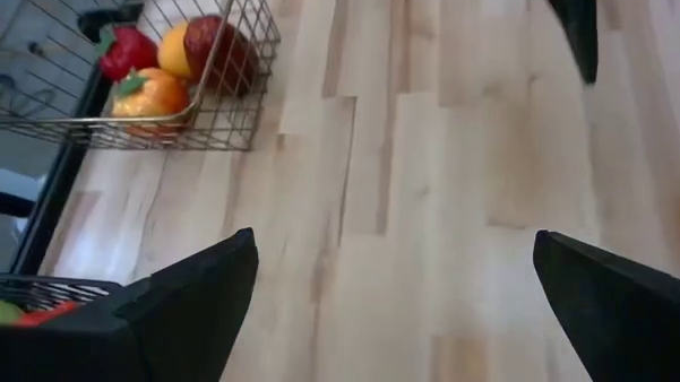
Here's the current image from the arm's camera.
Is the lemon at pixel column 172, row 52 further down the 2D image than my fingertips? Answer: No
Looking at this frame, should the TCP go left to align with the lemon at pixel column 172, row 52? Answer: Yes
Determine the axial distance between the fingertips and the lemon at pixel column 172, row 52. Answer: 340 millimetres
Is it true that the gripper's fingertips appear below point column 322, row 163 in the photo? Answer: Yes
